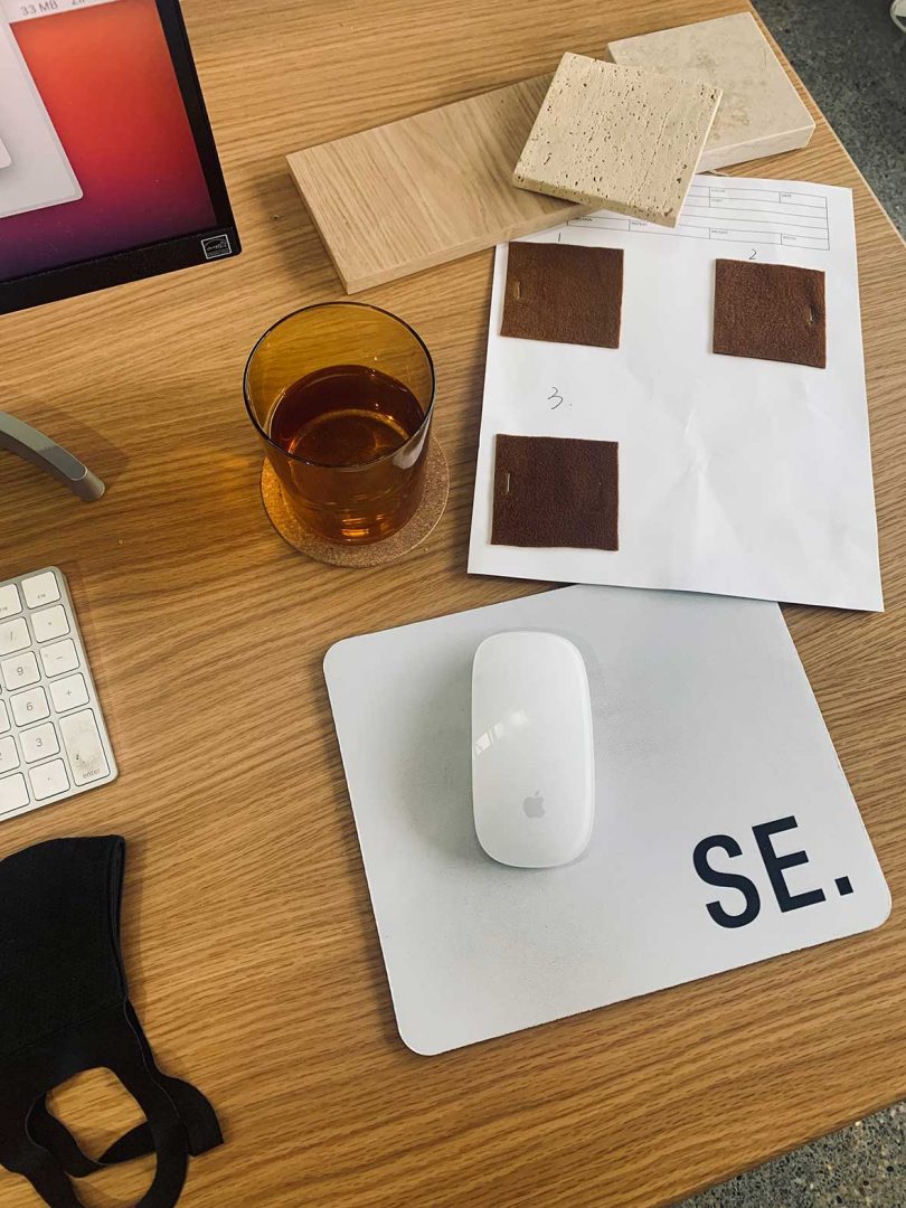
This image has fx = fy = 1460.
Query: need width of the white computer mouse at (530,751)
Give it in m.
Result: Around 0.056 m
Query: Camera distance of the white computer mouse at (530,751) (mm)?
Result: Around 673 mm
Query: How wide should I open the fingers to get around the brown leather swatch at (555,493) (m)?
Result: Around 0.064 m
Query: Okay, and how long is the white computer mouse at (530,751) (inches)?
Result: Around 4.3 in
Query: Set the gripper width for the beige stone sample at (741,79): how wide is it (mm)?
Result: Around 103 mm
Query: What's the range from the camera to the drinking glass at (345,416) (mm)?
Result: Around 731 mm
